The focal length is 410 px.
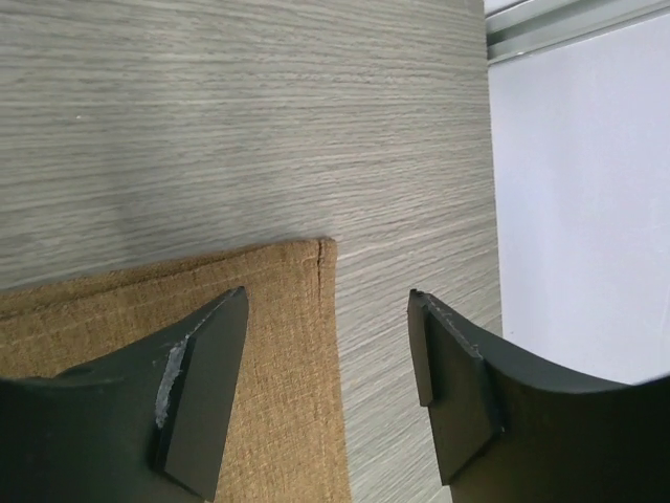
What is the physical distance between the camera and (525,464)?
6.6 centimetres

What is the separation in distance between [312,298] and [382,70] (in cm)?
12.6

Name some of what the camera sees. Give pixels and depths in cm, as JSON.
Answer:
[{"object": "metal frame rail", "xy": [565, 21], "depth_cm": 26.6}]

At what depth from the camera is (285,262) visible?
0.603 ft

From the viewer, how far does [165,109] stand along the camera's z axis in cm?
15.0

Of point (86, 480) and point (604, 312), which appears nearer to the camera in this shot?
point (86, 480)

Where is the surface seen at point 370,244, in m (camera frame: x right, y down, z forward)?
(0.018, -0.003, 0.219)

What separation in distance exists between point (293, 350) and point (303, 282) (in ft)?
0.105

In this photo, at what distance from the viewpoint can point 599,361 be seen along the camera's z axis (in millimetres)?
301

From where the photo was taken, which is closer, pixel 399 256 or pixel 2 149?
pixel 2 149

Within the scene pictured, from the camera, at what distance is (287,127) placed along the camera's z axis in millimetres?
183

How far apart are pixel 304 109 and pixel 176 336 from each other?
128mm

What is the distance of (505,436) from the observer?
0.070 m

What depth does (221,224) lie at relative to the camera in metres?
0.167

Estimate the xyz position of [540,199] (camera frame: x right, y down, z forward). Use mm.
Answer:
(155, -39, 309)

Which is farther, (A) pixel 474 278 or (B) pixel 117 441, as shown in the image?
(A) pixel 474 278

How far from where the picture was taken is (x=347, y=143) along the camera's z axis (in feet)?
0.672

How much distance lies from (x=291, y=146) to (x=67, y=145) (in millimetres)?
86
